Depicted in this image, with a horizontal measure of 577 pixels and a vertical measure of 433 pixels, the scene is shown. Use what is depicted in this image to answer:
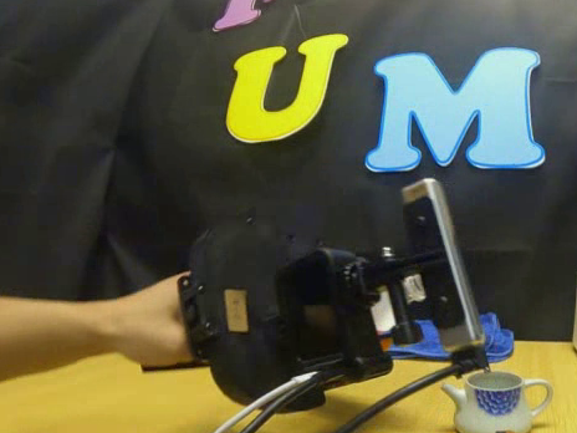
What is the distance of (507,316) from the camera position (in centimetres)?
63.0

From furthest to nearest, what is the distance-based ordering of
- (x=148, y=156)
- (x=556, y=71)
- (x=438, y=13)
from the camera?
(x=148, y=156), (x=438, y=13), (x=556, y=71)

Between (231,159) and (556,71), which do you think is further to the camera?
(231,159)

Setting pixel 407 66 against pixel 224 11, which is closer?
pixel 407 66

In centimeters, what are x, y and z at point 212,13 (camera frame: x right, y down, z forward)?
(-32.9, -70.5, 110.8)

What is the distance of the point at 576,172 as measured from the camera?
1.920ft

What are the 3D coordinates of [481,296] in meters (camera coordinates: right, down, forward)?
(0.354, 0.170, 0.658)

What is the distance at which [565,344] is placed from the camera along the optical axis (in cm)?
55.7

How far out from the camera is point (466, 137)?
696 millimetres

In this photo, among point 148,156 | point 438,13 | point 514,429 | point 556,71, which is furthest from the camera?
point 148,156

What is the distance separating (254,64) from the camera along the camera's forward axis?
3.170 feet

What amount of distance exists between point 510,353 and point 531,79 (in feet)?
1.997

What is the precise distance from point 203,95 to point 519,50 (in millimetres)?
774

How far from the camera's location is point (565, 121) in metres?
0.603

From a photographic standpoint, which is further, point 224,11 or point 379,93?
point 224,11

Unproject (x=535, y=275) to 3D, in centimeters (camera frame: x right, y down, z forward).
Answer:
(44.1, 11.9, 60.9)

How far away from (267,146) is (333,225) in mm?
265

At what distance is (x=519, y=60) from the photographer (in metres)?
0.660

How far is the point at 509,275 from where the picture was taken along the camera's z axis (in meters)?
0.634

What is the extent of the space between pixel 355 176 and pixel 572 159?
16.96 inches

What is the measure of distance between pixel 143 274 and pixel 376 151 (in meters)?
0.664

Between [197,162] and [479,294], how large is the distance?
75.0cm

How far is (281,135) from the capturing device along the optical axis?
0.889 metres
